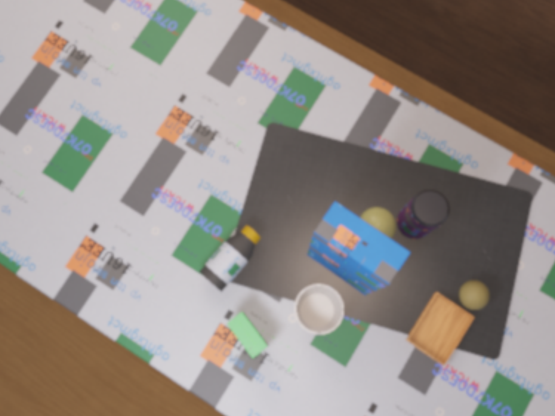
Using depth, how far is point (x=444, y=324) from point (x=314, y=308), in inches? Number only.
7.7
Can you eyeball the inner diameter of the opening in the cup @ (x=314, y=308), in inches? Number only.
2.6
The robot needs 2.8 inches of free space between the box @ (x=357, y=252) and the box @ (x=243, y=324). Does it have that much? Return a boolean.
true
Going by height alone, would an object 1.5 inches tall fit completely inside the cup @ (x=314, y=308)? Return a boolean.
true
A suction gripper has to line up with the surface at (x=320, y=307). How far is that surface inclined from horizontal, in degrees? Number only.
0
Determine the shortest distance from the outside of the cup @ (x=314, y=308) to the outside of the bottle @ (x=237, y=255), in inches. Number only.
3.7
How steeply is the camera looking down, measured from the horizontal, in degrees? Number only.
80
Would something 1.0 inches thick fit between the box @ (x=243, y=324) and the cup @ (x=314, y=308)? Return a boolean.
true
